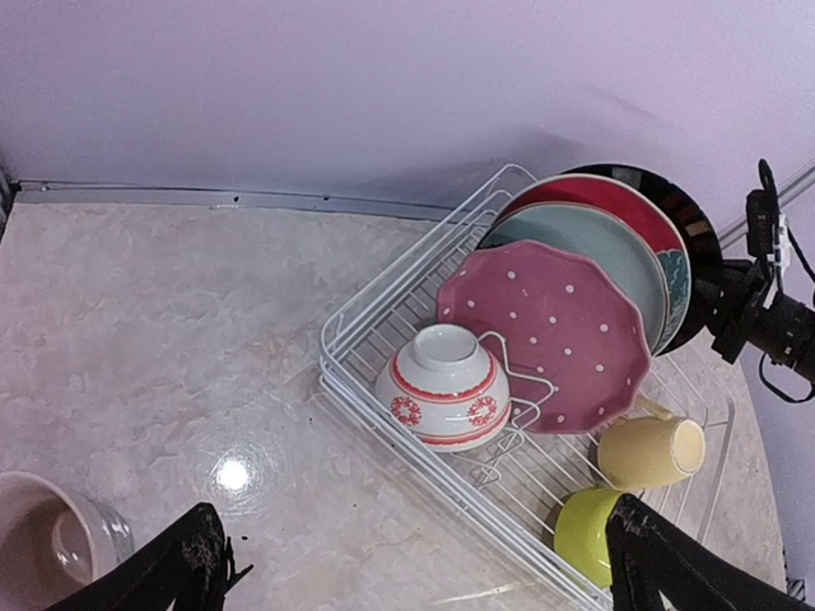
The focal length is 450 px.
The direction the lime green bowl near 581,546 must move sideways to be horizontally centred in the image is left.
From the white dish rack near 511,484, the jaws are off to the left as seen in the photo.
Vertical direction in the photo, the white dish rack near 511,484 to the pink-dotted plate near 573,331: up.
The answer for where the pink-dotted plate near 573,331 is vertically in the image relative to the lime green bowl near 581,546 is up.
